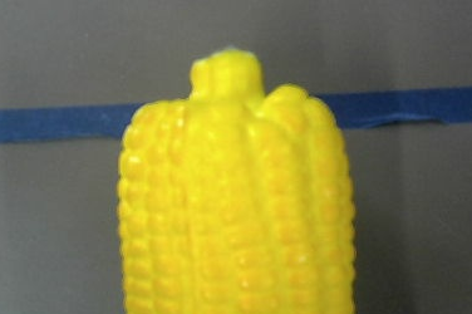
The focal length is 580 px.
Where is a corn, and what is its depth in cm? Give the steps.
Pixel: (236, 190)
Edges: (123, 272), (353, 269)
Size in the image = sqrt((353 - 123)^2 + (272 - 269)^2) = 230 px
True size: about 4.8 cm
Depth = focal length * true size / size in the image = 580 * 4.8 / 230 = 12.1 cm
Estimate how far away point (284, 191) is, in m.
0.113
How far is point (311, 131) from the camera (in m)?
0.118
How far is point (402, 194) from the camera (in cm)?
15.9
